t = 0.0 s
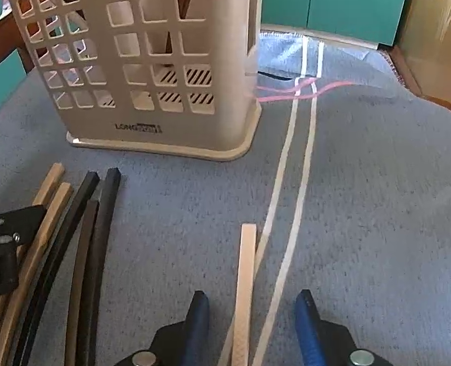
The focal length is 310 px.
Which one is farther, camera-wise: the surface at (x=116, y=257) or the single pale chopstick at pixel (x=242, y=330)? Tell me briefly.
The surface at (x=116, y=257) is deeper.

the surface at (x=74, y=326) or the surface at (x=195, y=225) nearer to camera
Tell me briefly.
The surface at (x=74, y=326), I think.

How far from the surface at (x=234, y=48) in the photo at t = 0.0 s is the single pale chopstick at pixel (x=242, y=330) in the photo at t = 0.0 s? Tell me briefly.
12.1cm

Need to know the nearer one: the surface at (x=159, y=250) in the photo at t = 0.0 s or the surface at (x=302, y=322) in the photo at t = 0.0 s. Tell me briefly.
the surface at (x=302, y=322) in the photo at t = 0.0 s

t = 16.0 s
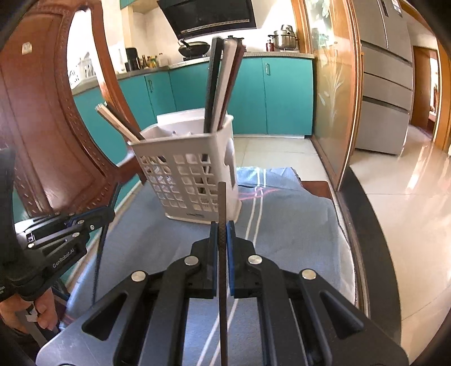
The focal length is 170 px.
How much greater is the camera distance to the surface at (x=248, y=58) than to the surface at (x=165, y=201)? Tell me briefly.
82.8cm more distance.

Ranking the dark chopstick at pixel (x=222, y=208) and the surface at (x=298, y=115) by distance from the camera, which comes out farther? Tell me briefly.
That would be the surface at (x=298, y=115).

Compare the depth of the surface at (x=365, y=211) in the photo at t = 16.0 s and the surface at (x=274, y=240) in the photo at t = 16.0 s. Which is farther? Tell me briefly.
That would be the surface at (x=365, y=211) in the photo at t = 16.0 s.

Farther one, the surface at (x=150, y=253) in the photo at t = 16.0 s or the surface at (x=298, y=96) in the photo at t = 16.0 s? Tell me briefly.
The surface at (x=298, y=96) in the photo at t = 16.0 s.

